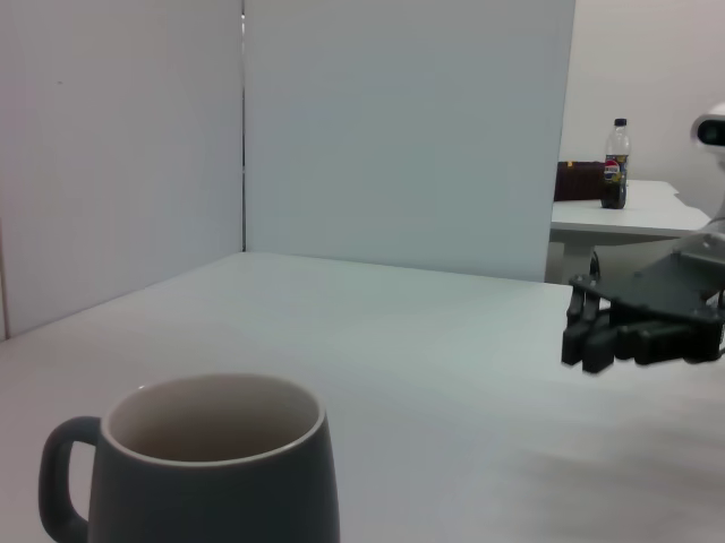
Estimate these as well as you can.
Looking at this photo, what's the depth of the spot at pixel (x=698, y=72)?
79.7 inches.
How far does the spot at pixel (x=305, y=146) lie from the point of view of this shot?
33.7 inches.
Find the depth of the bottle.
69.3 inches.
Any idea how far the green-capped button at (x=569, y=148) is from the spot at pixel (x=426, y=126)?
No green-capped button in view.
